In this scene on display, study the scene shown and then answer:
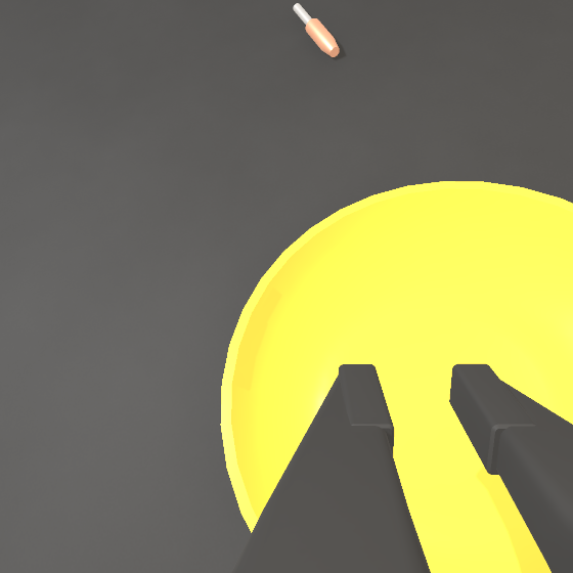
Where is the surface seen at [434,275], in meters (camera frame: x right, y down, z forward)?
(0.050, -0.004, 0.166)

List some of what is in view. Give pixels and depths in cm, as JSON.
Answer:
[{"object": "bowl", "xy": [411, 321], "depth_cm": 16.4}, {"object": "plug", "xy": [317, 32], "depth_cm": 22.9}]

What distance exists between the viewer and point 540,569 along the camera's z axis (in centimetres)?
12.5

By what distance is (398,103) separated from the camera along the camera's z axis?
211 mm

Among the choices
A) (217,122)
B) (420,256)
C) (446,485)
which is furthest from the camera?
(217,122)

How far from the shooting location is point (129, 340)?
183mm

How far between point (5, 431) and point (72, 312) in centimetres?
4.8

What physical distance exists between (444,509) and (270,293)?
3.13 inches

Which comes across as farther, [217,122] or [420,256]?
[217,122]

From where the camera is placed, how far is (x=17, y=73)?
26.5cm

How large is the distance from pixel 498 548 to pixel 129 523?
0.108 metres

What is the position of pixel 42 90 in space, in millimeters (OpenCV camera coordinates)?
(-126, -101, 255)

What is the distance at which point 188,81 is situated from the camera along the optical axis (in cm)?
23.9

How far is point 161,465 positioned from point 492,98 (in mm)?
190

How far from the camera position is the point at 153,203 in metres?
0.210

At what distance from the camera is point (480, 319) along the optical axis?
16.0 cm

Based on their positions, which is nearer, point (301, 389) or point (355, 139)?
point (301, 389)

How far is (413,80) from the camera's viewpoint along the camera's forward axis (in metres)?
0.215
